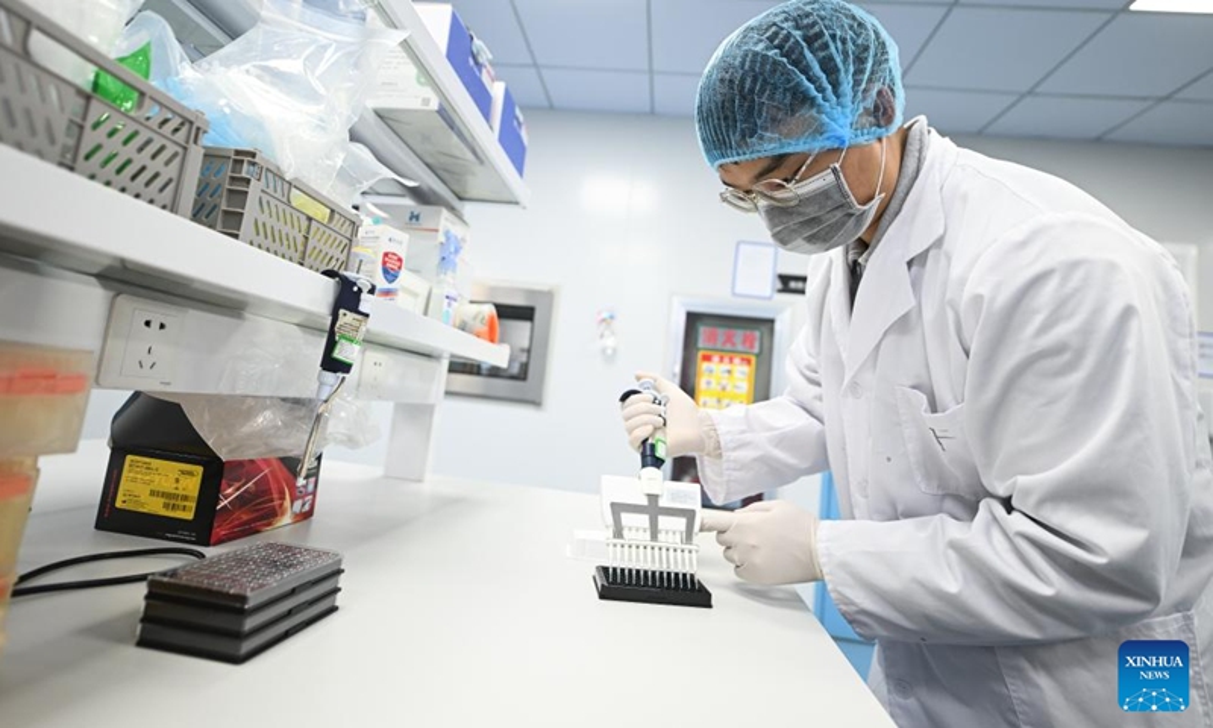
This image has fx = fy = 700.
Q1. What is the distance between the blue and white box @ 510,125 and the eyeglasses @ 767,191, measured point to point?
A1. Best guess: 0.529m.

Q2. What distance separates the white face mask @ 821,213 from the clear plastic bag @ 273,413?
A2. ~0.604m

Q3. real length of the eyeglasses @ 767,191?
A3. Maybe 0.137m.

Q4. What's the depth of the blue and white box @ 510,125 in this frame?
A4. It's roughly 1.119m from the lens.

